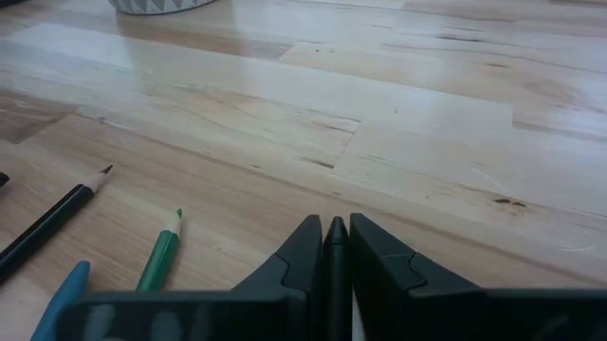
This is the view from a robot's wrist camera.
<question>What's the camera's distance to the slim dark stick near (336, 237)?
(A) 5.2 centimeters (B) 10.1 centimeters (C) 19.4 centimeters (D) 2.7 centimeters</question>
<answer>(B) 10.1 centimeters</answer>
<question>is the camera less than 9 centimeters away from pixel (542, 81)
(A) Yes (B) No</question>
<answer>(B) No</answer>
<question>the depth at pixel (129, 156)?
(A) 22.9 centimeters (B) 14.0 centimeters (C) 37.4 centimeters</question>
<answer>(B) 14.0 centimeters</answer>
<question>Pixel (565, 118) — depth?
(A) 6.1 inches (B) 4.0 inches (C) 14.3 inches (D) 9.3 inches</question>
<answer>(A) 6.1 inches</answer>
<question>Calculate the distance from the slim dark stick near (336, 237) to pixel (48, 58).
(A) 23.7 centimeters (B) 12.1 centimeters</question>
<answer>(A) 23.7 centimeters</answer>
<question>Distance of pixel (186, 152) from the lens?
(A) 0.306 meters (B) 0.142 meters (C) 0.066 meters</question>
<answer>(B) 0.142 meters</answer>
